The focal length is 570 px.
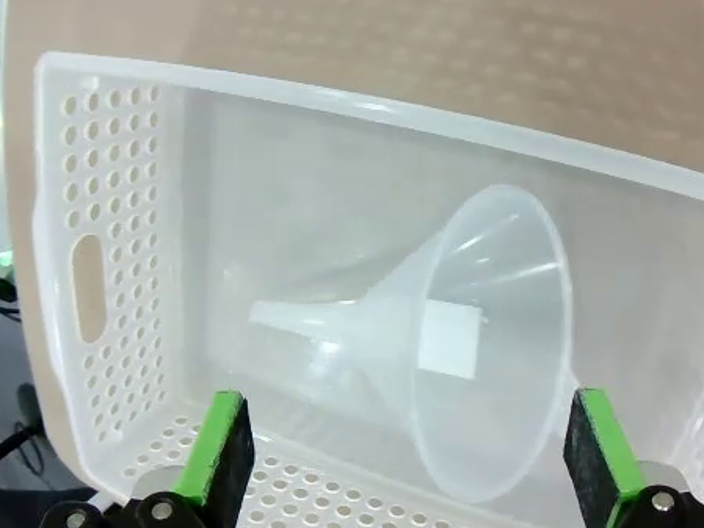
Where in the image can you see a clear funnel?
(485, 337)

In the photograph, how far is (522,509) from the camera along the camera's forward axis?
256mm

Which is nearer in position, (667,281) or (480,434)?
(667,281)

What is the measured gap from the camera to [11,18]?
0.944 feet

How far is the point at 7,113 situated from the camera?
0.312 meters

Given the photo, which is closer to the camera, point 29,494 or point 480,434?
point 480,434

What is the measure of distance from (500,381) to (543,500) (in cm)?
7.2

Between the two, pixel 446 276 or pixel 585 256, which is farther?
pixel 446 276

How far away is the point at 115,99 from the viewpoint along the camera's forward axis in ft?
0.725

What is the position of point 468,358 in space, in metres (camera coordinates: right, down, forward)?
(0.050, 0.041, 0.239)

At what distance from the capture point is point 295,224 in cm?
25.2

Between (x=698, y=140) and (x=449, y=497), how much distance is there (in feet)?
0.667

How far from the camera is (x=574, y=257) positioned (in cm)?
20.7

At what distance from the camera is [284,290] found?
0.874ft

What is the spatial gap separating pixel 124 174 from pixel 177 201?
0.124 ft

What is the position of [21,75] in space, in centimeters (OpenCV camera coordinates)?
(-20.7, -11.4, 29.7)

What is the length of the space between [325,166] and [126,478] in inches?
7.44

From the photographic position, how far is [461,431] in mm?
250
